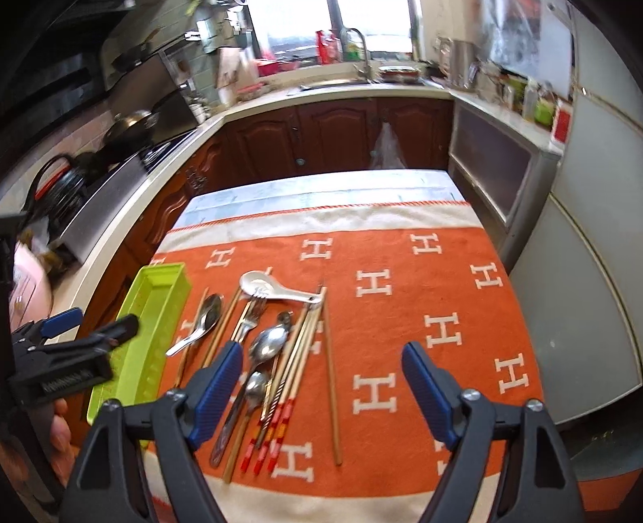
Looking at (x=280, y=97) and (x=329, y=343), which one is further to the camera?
(x=280, y=97)

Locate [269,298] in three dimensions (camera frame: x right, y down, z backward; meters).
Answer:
(-0.069, 0.048, -0.322)

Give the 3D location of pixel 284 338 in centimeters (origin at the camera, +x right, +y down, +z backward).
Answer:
(-4.5, 9.2, -28.6)

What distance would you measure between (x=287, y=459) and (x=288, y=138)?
116.6cm

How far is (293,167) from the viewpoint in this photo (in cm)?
116.9

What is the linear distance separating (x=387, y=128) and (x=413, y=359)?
1.136m

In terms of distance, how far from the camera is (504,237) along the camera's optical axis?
0.667m

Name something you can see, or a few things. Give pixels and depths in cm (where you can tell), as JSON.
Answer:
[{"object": "lone chopstick", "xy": [331, 375], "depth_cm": 25.1}, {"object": "chopsticks", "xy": [305, 354], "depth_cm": 27.1}, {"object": "fridge", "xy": [596, 240]}, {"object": "orange cloth", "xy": [402, 322], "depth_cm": 28.2}]

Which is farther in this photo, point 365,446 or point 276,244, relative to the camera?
point 276,244

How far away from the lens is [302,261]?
1.228 feet

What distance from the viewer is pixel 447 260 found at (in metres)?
0.334

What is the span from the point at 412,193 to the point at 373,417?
16.04 inches

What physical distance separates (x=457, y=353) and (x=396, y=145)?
3.438 feet

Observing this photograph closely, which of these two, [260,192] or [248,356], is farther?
[260,192]

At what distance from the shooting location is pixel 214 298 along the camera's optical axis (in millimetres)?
337

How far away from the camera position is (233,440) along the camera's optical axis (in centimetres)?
21.0

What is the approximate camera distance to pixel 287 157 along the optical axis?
112.7 centimetres

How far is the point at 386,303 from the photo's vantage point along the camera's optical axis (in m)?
0.304
